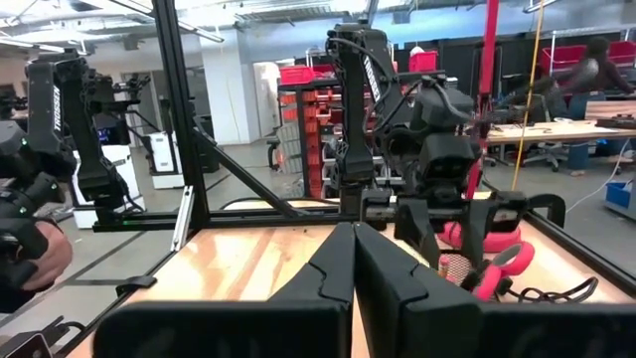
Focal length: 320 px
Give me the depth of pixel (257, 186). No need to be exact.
about 71 cm
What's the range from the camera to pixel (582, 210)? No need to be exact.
about 251 cm
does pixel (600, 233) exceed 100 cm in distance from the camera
yep
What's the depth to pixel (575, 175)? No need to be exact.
about 329 cm
